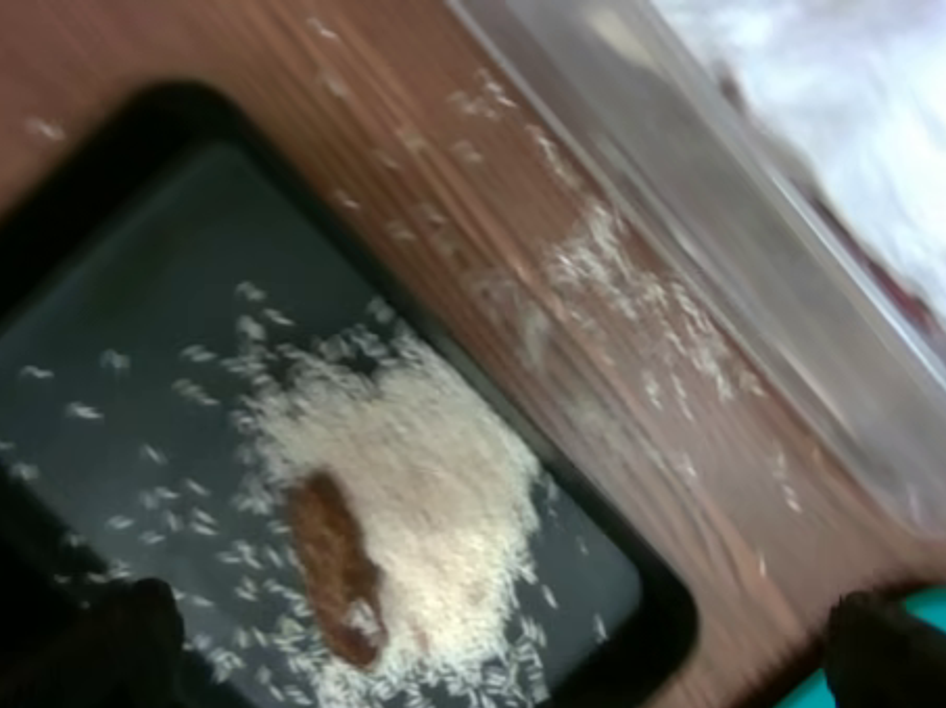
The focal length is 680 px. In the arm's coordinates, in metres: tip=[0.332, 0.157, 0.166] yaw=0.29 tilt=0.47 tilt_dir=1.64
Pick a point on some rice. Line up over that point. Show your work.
Rice: pixel (412, 470)
Going straight down, the gripper lands at: (459, 464)
Error right in the picture ≈ -0.018 m
Error up in the picture ≈ -0.003 m
Picture right, in the arm's axes = (cos(yaw), sin(yaw)) = (cos(0.29), sin(0.29)) = (0.958, 0.286)
Picture up, in the arm's axes = (-sin(yaw), cos(yaw)) = (-0.286, 0.958)
Move = error right * picture right + error up * picture up = -0.018 * (0.958, 0.286) + (-0.003) * (-0.286, 0.958) = (-0.016, -0.008) m
Goal = tip + move = (0.332, 0.157) + (-0.016, -0.008) = (0.316, 0.149) m
Length of the move = sqrt((-0.016)^2 + (-0.008)^2) = 0.018 m
Lined up before the move (within 0.02 m)? 0.018 < 0.02, so yes
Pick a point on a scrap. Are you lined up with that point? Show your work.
Scrap: pixel (339, 569)
Going straight down, the gripper lands at: (459, 464)
Error right in the picture ≈ -0.046 m
Error up in the picture ≈ -0.041 m
Picture right, in the arm's axes = (cos(yaw), sin(yaw)) = (cos(0.29), sin(0.29)) = (0.958, 0.286)
Picture up, in the arm's axes = (-sin(yaw), cos(yaw)) = (-0.286, 0.958)
Move = error right * picture right + error up * picture up = -0.046 * (0.958, 0.286) + (-0.041) * (-0.286, 0.958) = (-0.032, -0.052) m
Goal = tip + move = (0.332, 0.157) + (-0.032, -0.052) = (0.300, 0.105) m
Length of the move = sqrt((-0.032)^2 + (-0.052)^2) = 0.061 m
Lined up (within 0.02 m)? 0.061 >= 0.02, so no
